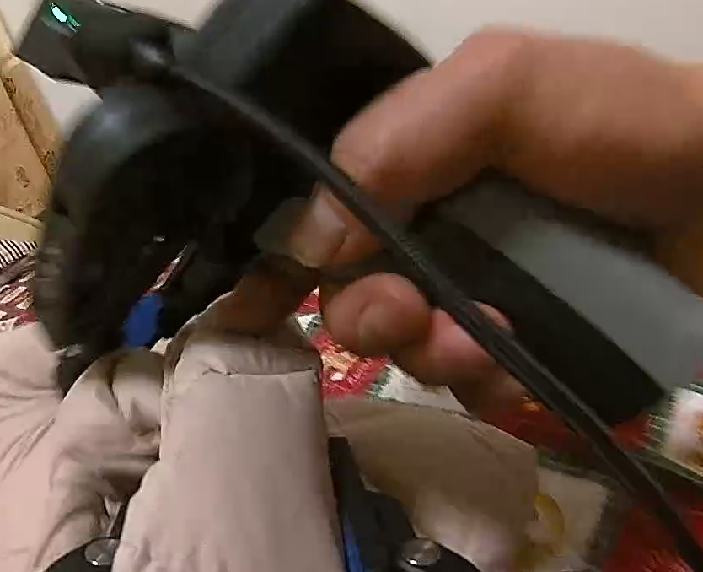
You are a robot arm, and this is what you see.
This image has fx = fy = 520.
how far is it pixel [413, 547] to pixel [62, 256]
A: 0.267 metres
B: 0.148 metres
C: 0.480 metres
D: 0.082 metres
D
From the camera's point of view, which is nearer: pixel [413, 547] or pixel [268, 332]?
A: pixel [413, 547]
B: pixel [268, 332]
A
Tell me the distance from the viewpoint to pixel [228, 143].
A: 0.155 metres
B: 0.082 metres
B
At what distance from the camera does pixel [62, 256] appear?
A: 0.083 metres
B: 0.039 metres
A
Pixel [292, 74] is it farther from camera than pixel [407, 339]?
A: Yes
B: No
B
